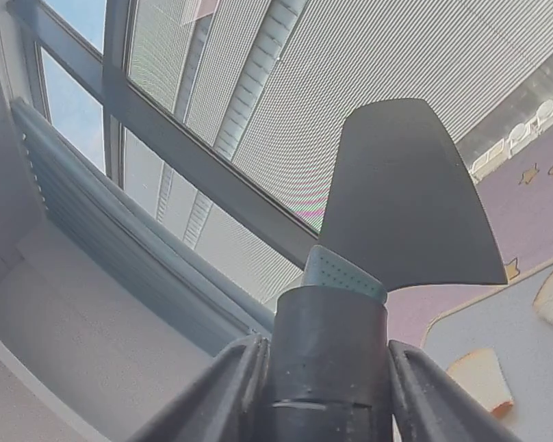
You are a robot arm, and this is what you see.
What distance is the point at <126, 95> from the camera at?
1.624 m

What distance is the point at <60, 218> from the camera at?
3.213 m

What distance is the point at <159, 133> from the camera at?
1.604 m

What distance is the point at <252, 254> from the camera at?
2.117 m

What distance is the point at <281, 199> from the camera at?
1.653 m

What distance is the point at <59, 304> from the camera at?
3.290 m

